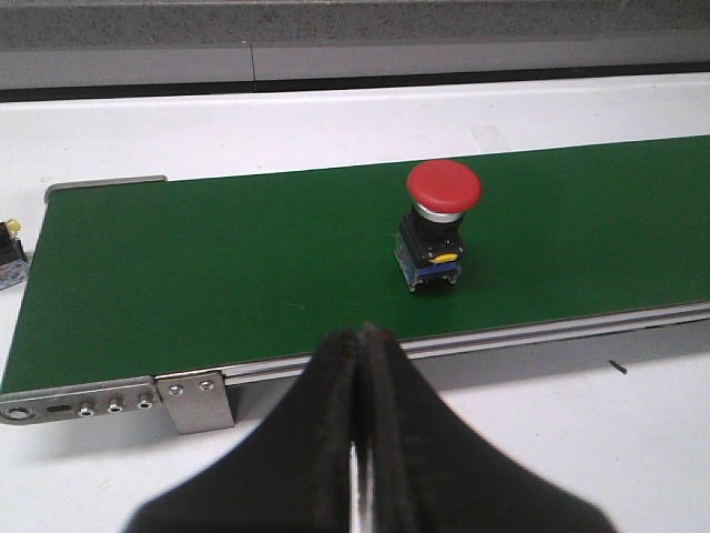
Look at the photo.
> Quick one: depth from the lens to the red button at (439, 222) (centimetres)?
28.3 centimetres
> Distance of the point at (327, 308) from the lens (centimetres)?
31.6 centimetres
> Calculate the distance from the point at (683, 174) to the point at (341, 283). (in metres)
0.278 metres
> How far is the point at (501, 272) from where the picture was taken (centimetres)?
34.0 centimetres
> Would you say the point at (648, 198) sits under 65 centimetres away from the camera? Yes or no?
yes
